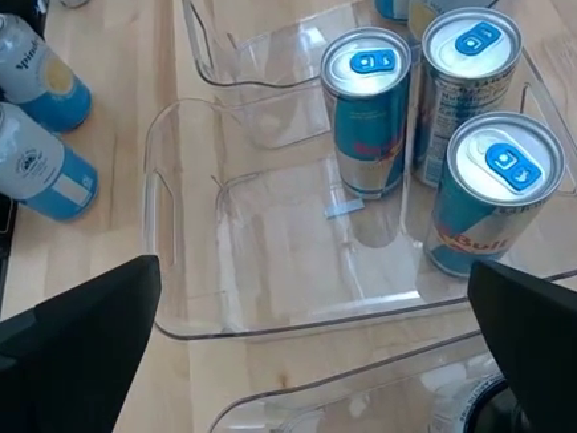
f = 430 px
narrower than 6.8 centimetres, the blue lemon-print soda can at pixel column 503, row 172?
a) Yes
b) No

a)

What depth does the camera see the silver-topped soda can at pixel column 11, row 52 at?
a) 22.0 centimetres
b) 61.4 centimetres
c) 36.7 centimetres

c)

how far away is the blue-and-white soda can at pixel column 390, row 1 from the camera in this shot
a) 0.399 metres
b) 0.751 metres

a)

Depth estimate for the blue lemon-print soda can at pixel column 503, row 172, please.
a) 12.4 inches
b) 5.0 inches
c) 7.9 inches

c)

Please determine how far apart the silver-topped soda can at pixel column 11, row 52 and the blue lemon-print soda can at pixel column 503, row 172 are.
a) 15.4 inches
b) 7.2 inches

a)

